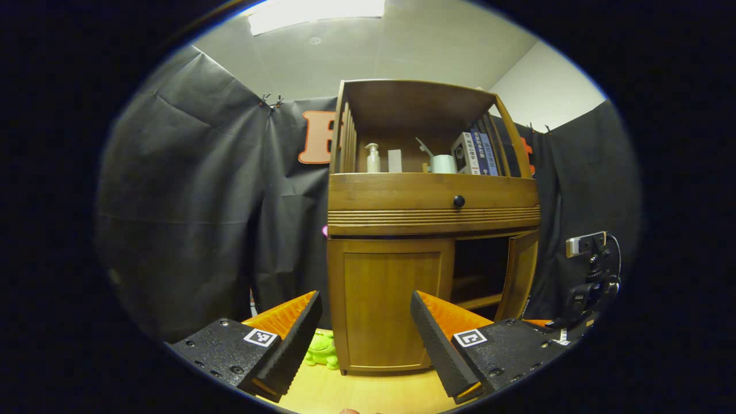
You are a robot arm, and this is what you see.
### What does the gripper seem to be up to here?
It seems to be approaching a small wooden cabinet, perhaps to open or close part of it or handle something in it.

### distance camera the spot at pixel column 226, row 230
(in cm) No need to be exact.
45 centimeters.

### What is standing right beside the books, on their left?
A pale cup-like container is next to the books.

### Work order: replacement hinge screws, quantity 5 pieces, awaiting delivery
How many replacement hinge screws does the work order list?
The work order lists 5 pieces.

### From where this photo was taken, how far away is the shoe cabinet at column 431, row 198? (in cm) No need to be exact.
I'd say 37 centimeters.

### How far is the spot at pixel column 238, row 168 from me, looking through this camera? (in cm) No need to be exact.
Looks like 53 centimeters.

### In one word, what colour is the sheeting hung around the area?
Black

